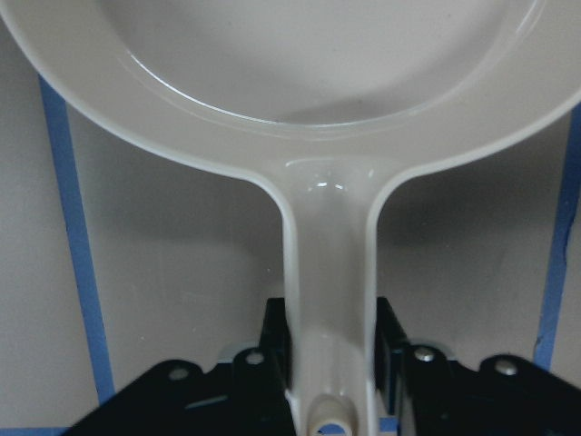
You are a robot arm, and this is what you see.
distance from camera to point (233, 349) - 110mm.
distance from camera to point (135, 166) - 195mm.
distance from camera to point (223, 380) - 99mm.
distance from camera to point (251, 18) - 177mm.
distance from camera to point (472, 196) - 204mm.
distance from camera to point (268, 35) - 179mm.
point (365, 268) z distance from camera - 140mm.
